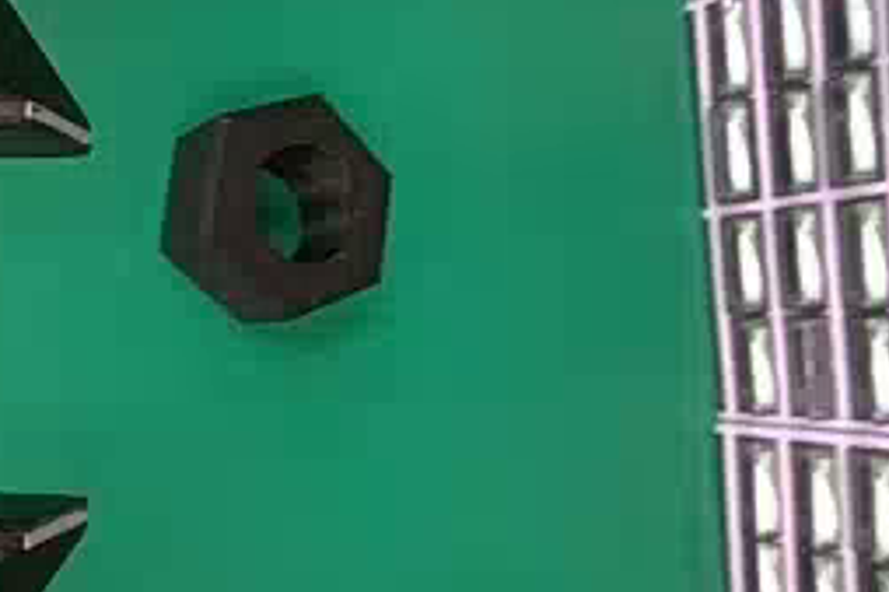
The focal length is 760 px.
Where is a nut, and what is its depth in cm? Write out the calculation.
Position in the image: (246, 215)
Edges: (166, 208), (386, 208)
Size in the image = 386 − 166 = 220 px
Physical size ≈ 9.4 cm
Distance from the camera = focal length × physical size / size in the image = 760 × 9.4 / 220 = 32.5 cm
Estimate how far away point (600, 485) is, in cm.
50.9
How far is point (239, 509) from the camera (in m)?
0.35
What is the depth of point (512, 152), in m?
0.47
